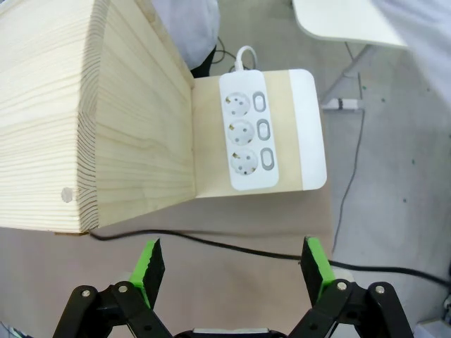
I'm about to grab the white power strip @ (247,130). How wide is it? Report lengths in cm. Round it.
7
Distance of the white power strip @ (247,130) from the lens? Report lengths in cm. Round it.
36
